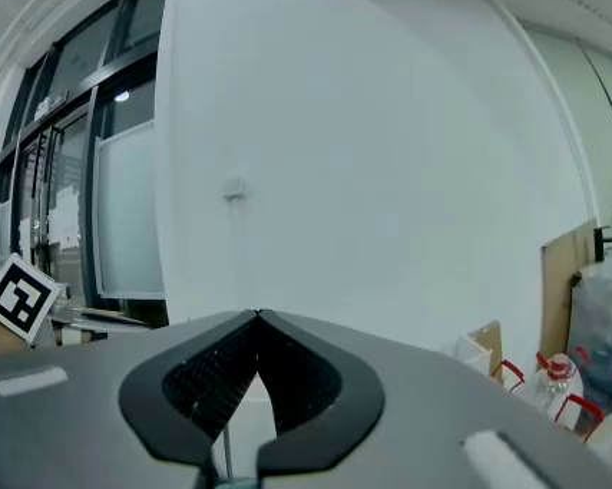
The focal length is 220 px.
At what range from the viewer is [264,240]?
0.815 m

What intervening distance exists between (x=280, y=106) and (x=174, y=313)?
1000 mm

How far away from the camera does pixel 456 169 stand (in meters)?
0.800

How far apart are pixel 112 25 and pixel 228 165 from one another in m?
2.824

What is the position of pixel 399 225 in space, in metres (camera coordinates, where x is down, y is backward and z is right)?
(-0.063, -0.809, 0.353)

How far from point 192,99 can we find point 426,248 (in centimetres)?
121.7

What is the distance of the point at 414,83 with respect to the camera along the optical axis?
78.3 cm

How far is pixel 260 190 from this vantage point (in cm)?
80.7

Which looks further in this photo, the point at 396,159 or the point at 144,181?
the point at 144,181

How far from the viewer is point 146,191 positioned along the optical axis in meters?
1.119

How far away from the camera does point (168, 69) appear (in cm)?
76.2

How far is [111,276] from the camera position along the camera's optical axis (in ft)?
3.792

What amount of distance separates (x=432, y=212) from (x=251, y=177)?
725mm

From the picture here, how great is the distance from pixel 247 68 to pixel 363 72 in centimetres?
54.4

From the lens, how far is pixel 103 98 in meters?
1.071

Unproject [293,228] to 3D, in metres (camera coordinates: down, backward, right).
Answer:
(-0.059, -0.812, -0.047)

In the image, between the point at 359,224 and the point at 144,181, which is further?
the point at 144,181

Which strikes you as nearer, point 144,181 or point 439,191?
point 439,191

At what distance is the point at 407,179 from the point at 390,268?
0.343 m

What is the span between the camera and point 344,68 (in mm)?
778

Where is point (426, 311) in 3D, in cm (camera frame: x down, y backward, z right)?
(26.7, -81.9, 46.8)
